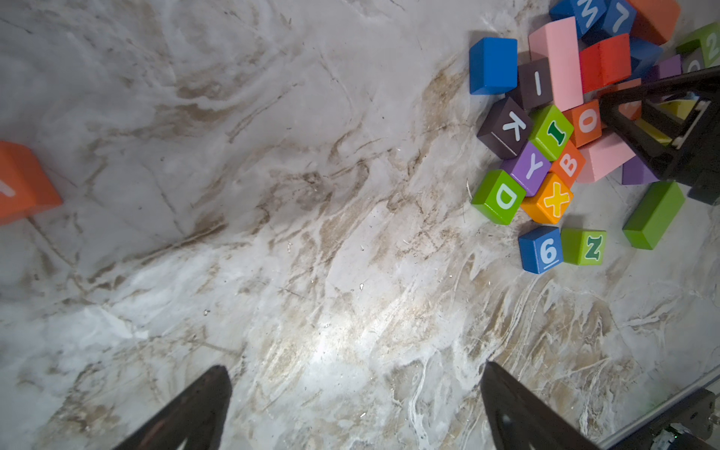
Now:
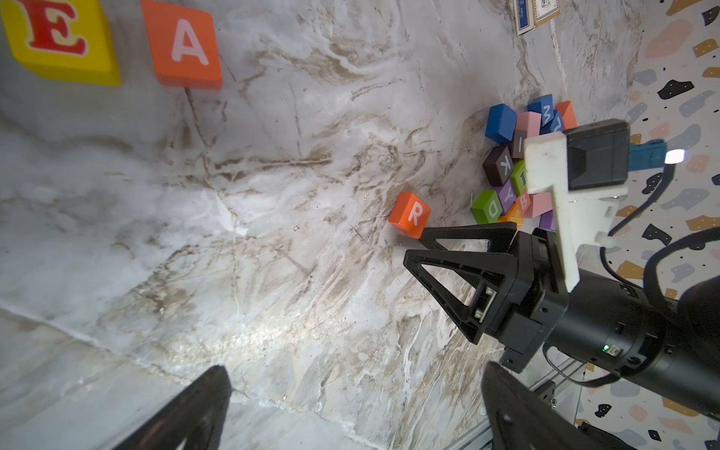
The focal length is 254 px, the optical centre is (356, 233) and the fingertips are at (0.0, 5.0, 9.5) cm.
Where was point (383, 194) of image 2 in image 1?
[315, 235]
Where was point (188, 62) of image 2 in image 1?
out of view
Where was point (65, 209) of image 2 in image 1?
out of view
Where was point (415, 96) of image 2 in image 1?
[327, 95]
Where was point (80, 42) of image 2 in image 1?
out of view
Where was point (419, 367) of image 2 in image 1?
[438, 418]
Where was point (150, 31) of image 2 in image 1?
out of view
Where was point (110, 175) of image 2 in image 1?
out of view
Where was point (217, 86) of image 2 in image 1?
[58, 201]
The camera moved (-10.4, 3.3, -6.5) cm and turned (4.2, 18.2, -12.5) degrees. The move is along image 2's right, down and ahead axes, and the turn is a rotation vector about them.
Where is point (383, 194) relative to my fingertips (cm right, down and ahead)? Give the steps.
In image 1: (315, 235)
Lens distortion: small
Without the rotation = (315, 235) rotated by (-4.2, -18.2, 12.5) degrees = (223, 235)
Disparity in x = 223 - 383 = -160 px
Pixels from centre = 223 - 356 = -133 px
Depth = (focal length * move right - pixels from centre * move ahead) / disparity = (254 * (-10.4) - (-133) * (-6.5)) / (-160) = (-2641.6 - 864.5) / (-160) = -3506.1 / (-160) = 21.9 cm
Right of the camera: about 2.4 cm
Down from the camera: about -3.2 cm
Offset = (right, down, depth) - fingertips = (2.4, -3.2, 21.9) - (0.0, 5.0, 9.5) = (2.4, -8.2, 12.4) cm
Between the fingers? no
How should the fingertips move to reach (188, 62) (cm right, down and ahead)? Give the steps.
In image 1: out of view, so can't triangulate
Estimated depth: about 12.7 cm
Right of the camera: about -8.4 cm
Down from the camera: about -8.1 cm
Offset = (right, down, depth) - fingertips = (-8.4, -8.1, 12.7) - (0.0, 5.0, 9.5) = (-8.4, -13.1, 3.2) cm
Between the fingers? no
